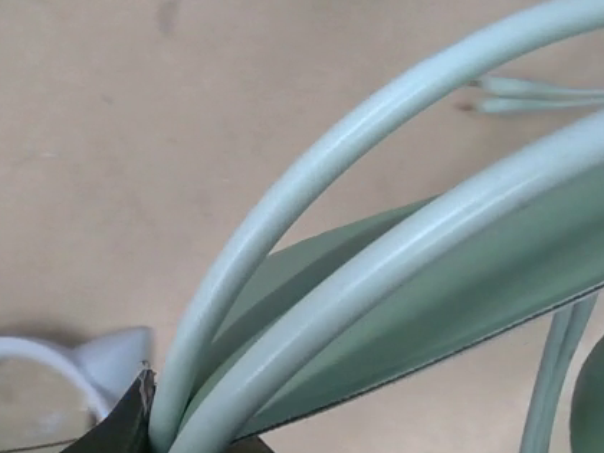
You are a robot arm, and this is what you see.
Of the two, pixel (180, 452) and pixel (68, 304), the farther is pixel (68, 304).
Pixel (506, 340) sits fourteen inches from the camera.
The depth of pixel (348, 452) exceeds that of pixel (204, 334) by ten inches.
